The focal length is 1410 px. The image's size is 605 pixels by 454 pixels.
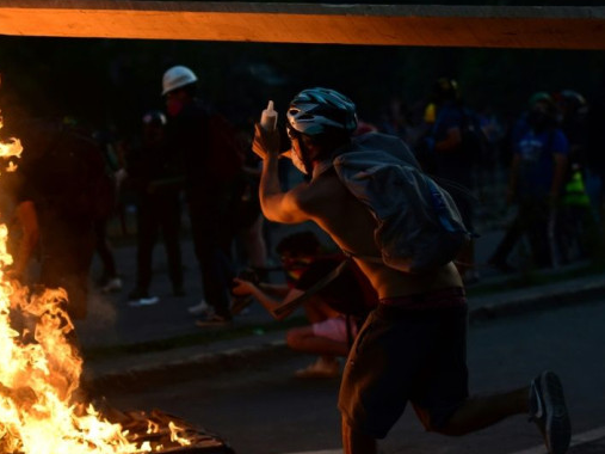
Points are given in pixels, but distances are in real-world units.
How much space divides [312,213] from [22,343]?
196 centimetres

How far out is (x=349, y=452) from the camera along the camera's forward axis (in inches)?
210

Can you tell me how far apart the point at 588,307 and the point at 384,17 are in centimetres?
794

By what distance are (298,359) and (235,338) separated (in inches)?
19.8

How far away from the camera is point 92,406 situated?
21.4 feet

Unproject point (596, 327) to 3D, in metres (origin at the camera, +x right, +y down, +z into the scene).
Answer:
(2.33, 0.80, 11.21)

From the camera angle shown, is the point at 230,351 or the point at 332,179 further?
the point at 230,351

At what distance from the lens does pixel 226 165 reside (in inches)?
433

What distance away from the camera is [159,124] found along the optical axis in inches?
527

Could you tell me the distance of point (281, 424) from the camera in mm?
7924

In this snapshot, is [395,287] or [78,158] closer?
[395,287]

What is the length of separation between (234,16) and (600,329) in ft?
22.0

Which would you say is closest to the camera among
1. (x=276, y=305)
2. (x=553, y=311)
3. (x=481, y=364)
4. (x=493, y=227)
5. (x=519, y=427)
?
(x=276, y=305)

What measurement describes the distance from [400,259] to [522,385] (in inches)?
160

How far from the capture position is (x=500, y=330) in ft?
37.0

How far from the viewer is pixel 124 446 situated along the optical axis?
6142mm

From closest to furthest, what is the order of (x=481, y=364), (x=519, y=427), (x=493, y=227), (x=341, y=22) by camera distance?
(x=341, y=22), (x=519, y=427), (x=481, y=364), (x=493, y=227)

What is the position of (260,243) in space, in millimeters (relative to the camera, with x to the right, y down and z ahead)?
(-364, 140, 12280)

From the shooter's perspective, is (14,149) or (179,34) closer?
(179,34)

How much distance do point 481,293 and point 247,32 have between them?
7636 millimetres

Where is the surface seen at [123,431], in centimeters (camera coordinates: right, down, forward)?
(-82, 93, 643)

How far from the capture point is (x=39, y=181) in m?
8.16

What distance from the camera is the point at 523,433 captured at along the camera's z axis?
7.38 meters
